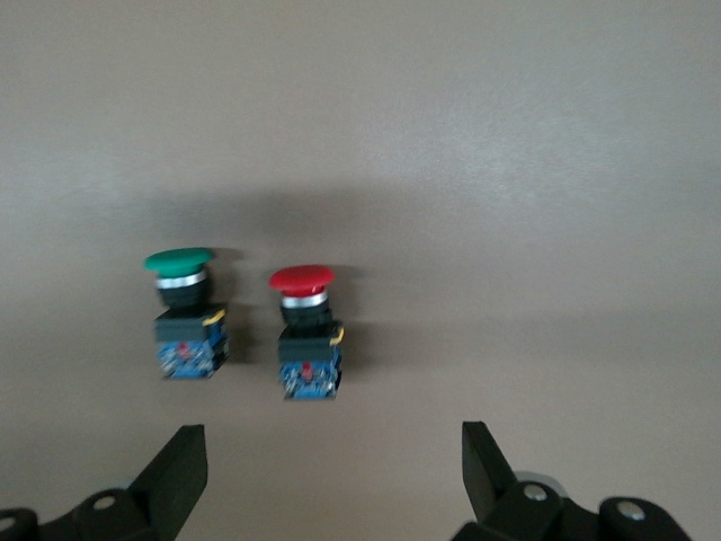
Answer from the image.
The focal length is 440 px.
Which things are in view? Two push buttons, gripper fingers and a plain surface.
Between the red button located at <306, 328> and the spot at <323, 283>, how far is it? Measured in 3D, the distance from the spot at <323, 283> to the red button located at <306, 328> is 31 mm.
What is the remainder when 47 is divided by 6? The remainder is 5.
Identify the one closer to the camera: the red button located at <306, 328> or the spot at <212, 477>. Between the red button located at <306, 328> and the spot at <212, 477>, the one that comes first in depth is the red button located at <306, 328>.
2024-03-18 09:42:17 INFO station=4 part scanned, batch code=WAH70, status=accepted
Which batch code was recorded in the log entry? The recorded batch code was WAH70.
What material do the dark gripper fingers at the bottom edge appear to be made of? They appear to be made of black plastic or coated metal.
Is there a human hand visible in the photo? No, there is not.
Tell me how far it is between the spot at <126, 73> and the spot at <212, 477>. A string stretched from the spot at <126, 73> to the spot at <212, 477> would measure 284 mm.
